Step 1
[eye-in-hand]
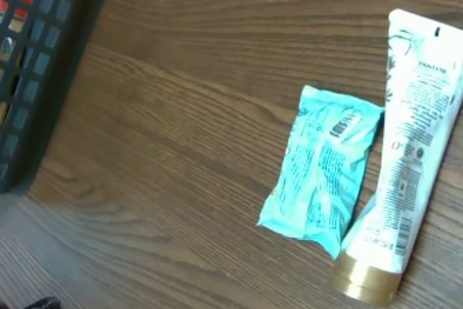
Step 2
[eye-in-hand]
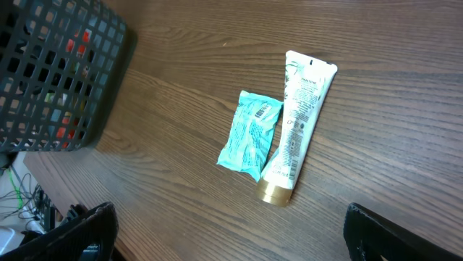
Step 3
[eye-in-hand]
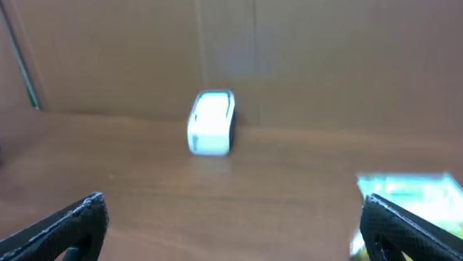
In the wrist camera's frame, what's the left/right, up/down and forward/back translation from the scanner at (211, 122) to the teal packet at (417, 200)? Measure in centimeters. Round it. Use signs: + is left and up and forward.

(-29, -10, -20)

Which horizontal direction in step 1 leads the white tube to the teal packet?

left

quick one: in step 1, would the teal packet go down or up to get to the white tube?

up

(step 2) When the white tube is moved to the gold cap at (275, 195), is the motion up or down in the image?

down

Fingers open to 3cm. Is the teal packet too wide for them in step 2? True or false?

true

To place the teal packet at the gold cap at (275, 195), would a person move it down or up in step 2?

down

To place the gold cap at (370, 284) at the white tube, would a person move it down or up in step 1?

up

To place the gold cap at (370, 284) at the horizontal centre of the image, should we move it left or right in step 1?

left

